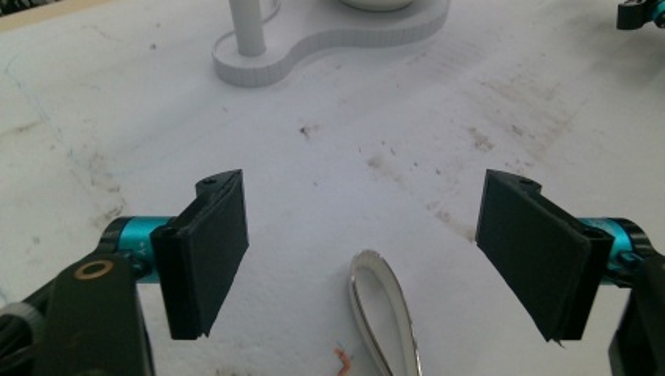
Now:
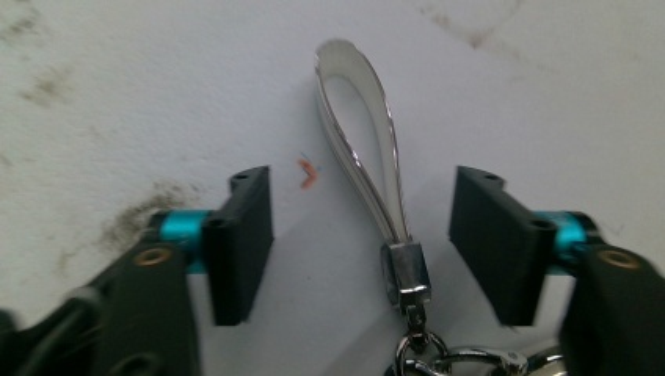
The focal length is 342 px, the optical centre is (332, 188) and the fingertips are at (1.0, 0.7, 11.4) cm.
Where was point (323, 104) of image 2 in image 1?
[352, 294]
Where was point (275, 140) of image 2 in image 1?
[315, 329]
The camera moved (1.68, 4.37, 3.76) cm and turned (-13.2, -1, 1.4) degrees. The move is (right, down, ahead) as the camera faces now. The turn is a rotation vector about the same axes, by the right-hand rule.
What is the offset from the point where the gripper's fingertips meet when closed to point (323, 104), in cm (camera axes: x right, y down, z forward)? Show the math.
In image 1: (352, 294)
Lens distortion: small
Without the rotation = (352, 294) rotated by (13.2, 1, -1.4) degrees = (359, 212)
Parallax in y = 212 − 104 = 108 px
Pixels from centre = 212 − 188 = 24 px
Depth = (focal length × move down − pixels from centre × move ahead) / parallax = (342 × 4.37 − 24 × 3.76) / 108 = (1494.54 − 90.24) / 108 = 1404.3 / 108 = 13.0 cm
Right of the camera = (x − centre x) × depth / focal length = (323 − 332) × 13.0 / 342 = -0.3 cm
Down from the camera = (y − centre y) × depth / focal length = (104 − 188) × 13.0 / 342 = -3.2 cm
Offset = (right, down, depth) − fingertips = (-0.3, -3.2, 13.0) − (1.0, 0.7, 11.4) = (-1.3, -3.9, 1.6) cm
Between the fingers? no
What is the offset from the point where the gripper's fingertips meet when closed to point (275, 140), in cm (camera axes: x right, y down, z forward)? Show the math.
In image 1: (315, 329)
Lens distortion: small
Without the rotation = (315, 329) rotated by (13.2, 1, -1.4) degrees = (324, 244)
Parallax in y = 244 − 140 = 104 px
Pixels from centre = 244 − 188 = 56 px
Depth = (focal length × move down − pixels from centre × move ahead) / parallax = (342 × 4.37 − 56 × 3.76) / 104 = (1494.54 − 210.56) / 104 = 1283.98 / 104 = 12.3 cm
Right of the camera = (x − centre x) × depth / focal length = (275 − 332) × 12.3 / 342 = -2.1 cm
Down from the camera = (y − centre y) × depth / focal length = (140 − 188) × 12.3 / 342 = -1.7 cm
Offset = (right, down, depth) − fingertips = (-2.1, -1.7, 12.3) − (1.0, 0.7, 11.4) = (-3.1, -2.4, 0.9) cm
Between the fingers? no
